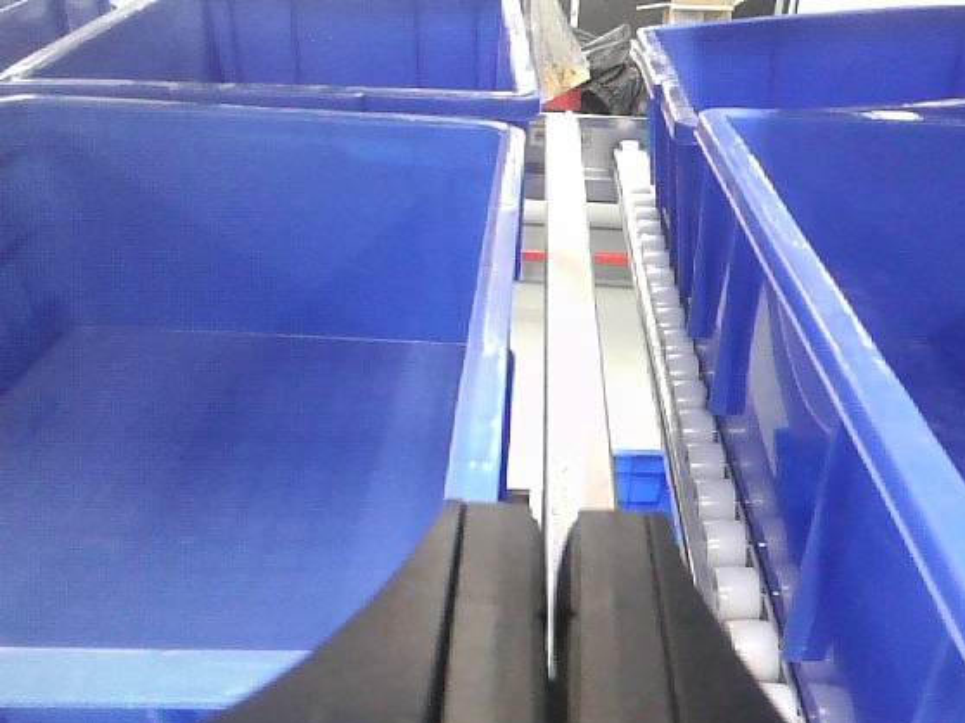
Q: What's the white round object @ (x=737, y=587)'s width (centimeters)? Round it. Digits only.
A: 2
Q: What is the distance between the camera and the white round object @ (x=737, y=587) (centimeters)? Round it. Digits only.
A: 43
